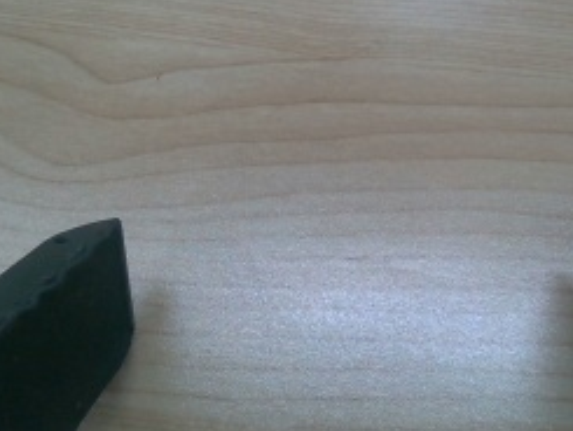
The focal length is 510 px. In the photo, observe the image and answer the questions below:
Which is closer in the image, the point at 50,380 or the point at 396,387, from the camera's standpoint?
the point at 50,380

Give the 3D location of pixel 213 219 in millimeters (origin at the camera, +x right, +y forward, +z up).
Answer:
(-15, 110, -1)

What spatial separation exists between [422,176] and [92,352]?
7.4 centimetres

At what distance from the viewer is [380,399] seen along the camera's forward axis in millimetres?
92

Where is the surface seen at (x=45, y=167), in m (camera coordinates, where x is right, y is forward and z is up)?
(-0.054, 0.119, 0.011)

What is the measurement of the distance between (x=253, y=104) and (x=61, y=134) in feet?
0.149

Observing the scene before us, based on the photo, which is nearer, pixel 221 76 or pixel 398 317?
pixel 398 317

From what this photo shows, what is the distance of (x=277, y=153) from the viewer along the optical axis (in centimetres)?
11.6

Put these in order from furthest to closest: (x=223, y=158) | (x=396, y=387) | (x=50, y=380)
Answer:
1. (x=223, y=158)
2. (x=396, y=387)
3. (x=50, y=380)

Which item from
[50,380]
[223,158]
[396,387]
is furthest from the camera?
[223,158]

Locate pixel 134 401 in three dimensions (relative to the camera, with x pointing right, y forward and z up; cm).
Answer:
(-2.8, 9.5, -3.4)

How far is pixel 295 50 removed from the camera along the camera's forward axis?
0.425 ft

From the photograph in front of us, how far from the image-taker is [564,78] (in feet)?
0.396

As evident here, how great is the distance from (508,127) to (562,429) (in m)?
0.065

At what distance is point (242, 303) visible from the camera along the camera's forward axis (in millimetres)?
102

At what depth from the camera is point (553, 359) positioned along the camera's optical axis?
9.2 centimetres

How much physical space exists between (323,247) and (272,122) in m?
0.034

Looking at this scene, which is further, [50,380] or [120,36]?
[120,36]

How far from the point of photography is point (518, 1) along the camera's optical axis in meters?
0.133

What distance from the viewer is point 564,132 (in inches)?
4.48

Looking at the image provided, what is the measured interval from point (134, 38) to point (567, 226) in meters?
0.115

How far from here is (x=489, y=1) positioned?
133 millimetres

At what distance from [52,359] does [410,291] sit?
0.064 metres
